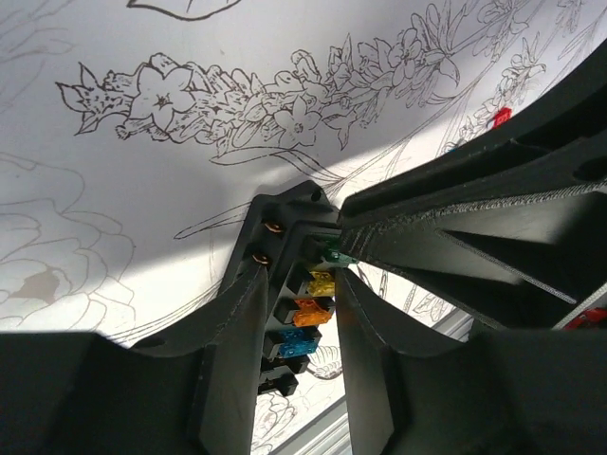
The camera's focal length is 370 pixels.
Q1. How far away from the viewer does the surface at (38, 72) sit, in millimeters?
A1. 93 millimeters

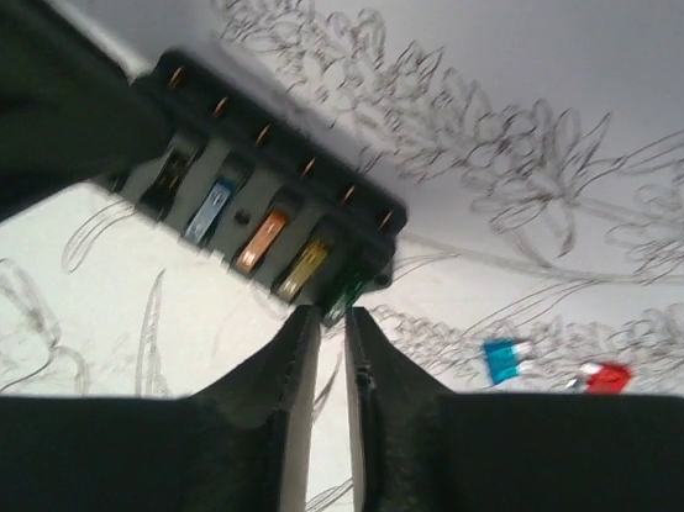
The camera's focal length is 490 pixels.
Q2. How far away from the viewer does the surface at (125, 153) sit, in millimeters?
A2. 123 millimeters

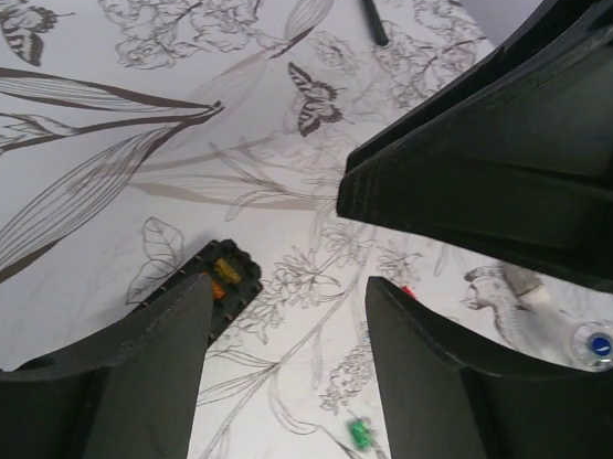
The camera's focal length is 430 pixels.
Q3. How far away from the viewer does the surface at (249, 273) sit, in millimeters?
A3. 290 millimeters

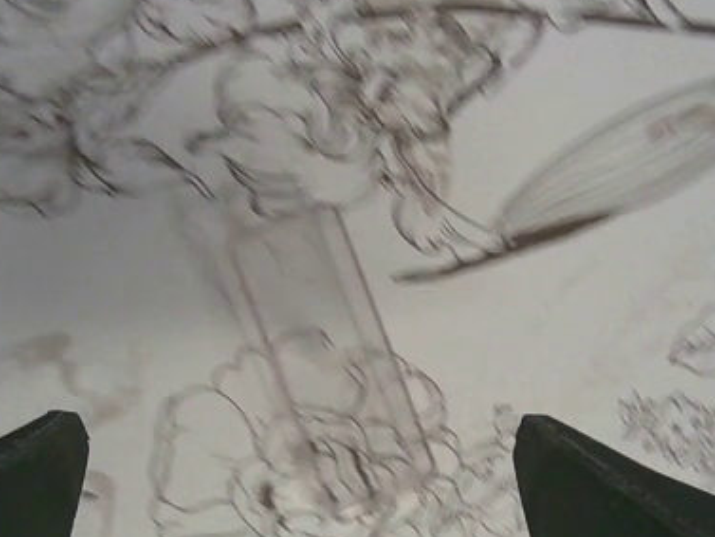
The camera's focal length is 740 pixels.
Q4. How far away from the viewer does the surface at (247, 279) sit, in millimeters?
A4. 241 millimeters

